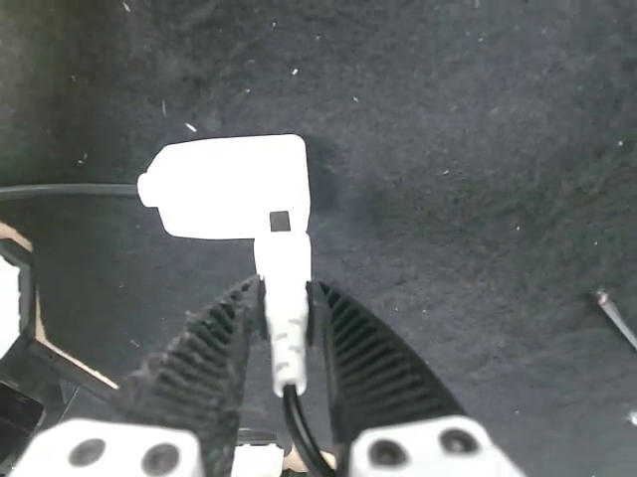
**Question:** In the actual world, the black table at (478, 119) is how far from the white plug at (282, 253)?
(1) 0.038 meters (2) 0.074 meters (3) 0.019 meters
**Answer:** (2)

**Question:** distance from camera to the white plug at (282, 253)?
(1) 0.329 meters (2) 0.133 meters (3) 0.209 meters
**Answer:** (2)

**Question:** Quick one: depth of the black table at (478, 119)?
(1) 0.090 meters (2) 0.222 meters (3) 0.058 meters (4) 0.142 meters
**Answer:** (4)

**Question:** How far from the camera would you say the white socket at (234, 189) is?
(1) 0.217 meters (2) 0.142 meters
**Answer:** (2)

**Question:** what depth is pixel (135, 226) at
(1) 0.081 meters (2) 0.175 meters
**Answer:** (2)

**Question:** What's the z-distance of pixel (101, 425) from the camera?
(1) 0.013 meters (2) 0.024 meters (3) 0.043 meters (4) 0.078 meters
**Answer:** (4)

